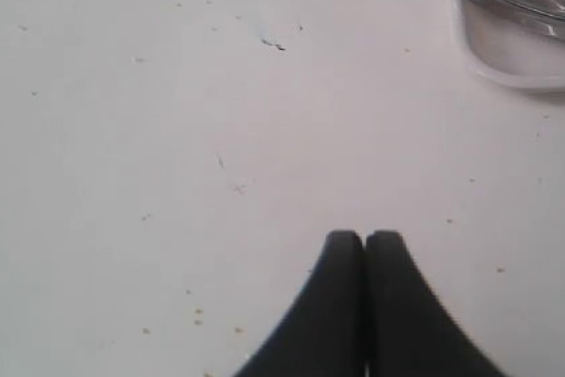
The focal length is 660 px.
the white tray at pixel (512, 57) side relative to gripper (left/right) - right
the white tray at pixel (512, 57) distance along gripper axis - 19 cm
